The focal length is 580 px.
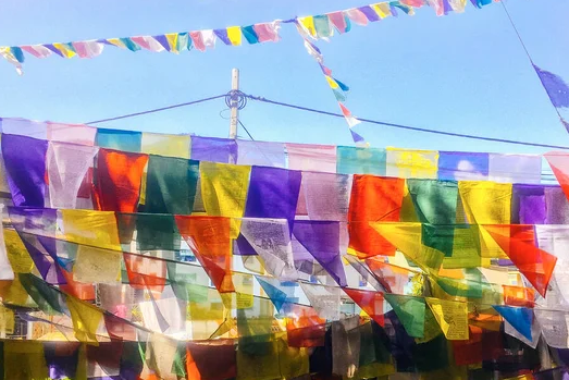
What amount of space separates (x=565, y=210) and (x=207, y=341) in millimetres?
3333

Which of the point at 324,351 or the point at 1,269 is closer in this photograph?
the point at 1,269

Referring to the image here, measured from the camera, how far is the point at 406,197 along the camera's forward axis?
16.7 feet

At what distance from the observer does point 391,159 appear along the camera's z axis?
210 inches

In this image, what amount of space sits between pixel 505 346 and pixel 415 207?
70.2 inches

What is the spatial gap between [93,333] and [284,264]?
5.62 ft

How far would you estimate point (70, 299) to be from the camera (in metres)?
4.74

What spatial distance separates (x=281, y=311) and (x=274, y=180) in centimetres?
115

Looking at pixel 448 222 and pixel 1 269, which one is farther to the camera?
pixel 448 222

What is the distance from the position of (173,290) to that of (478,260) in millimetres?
2559

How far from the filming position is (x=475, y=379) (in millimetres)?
5608

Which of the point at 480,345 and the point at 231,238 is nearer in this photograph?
the point at 231,238

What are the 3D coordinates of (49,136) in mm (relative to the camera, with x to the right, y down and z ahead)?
(-2062, -467, 5146)

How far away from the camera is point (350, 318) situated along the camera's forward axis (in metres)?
5.39

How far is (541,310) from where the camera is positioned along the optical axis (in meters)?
5.24

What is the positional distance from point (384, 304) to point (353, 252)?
22.2 inches

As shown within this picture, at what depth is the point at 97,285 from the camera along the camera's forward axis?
5110 millimetres

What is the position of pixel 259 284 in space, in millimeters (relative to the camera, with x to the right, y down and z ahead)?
(-213, 806, 4952)

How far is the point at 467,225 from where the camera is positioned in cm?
487

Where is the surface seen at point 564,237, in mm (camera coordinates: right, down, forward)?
(2321, 397, 4785)

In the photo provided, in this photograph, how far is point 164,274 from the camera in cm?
474
